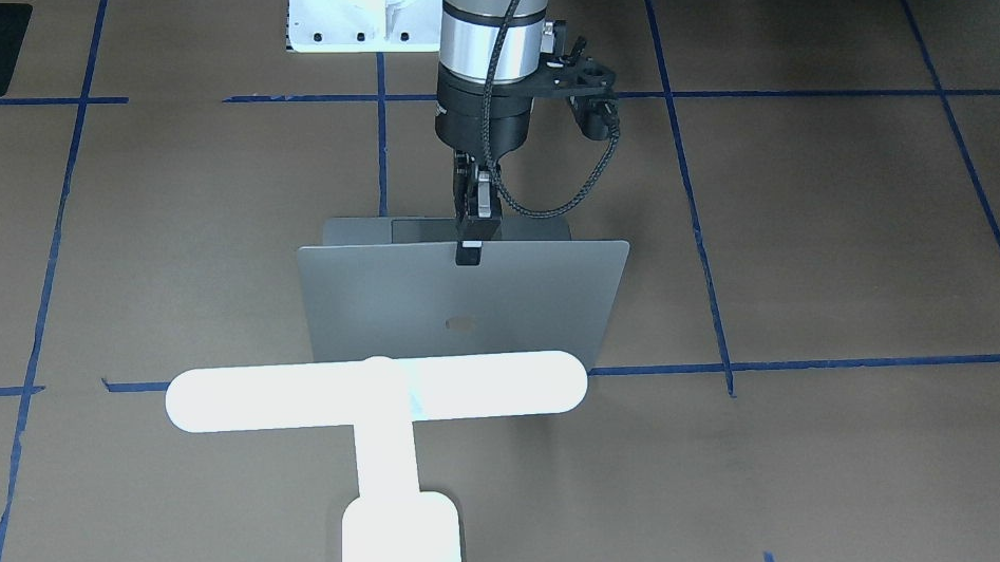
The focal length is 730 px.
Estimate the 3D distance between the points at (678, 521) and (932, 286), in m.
0.465
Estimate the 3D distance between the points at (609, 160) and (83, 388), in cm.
70.2
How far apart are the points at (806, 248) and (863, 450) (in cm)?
25.7
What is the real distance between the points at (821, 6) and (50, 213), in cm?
113.5
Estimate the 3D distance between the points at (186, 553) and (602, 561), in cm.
43.2
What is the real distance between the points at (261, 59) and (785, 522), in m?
0.874
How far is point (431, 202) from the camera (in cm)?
93.1
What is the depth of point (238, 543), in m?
0.756
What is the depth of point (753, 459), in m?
0.815
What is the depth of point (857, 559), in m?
0.778
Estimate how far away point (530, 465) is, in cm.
80.3
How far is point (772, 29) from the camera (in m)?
1.078
